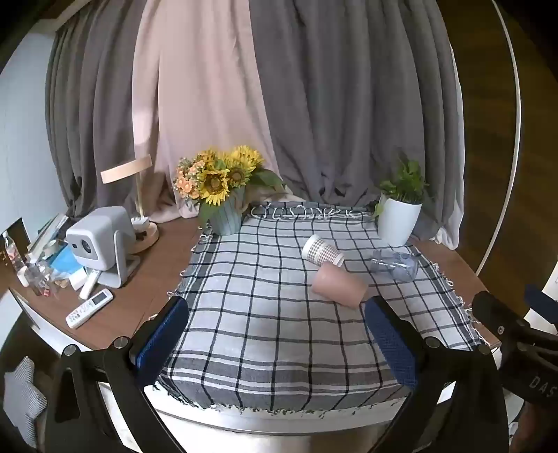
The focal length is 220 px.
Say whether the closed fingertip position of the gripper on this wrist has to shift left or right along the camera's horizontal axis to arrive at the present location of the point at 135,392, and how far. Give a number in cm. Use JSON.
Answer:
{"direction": "left", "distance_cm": 4.4}

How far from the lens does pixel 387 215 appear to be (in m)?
0.583

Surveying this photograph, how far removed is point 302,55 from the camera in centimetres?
47.2

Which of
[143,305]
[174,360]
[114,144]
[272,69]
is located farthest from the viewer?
[114,144]

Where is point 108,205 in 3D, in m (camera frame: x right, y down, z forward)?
(-0.727, -0.134, 0.711)

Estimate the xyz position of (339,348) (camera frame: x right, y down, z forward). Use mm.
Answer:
(112, 200, 334)

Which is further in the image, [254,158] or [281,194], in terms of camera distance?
[281,194]

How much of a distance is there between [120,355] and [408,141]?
30.35 inches

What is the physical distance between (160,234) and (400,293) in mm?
771

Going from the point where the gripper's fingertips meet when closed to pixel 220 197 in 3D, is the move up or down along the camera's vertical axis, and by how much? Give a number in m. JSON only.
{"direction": "up", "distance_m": 0.131}

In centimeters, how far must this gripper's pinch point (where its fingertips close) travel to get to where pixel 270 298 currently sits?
33.2

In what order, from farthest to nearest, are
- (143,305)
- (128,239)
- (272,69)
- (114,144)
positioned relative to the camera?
(114,144) → (272,69) → (128,239) → (143,305)

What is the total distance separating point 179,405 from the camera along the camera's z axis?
315 millimetres

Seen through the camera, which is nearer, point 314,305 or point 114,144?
point 314,305

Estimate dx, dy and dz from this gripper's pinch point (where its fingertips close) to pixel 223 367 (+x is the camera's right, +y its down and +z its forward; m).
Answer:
(-0.088, 0.186, 0.172)

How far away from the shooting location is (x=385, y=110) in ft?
1.809

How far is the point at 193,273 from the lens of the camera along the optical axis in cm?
51.1

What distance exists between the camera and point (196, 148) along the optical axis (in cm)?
63.8

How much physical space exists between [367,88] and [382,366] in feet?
2.312

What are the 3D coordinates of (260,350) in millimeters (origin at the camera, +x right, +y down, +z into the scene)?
(-28, 199, 338)

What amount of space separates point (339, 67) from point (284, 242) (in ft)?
1.940

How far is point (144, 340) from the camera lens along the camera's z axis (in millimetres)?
66

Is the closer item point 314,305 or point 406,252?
point 314,305

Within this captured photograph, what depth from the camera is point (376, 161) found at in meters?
0.686

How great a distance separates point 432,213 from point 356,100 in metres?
0.448

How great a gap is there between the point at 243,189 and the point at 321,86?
401mm

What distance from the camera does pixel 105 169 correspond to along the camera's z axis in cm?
61.9
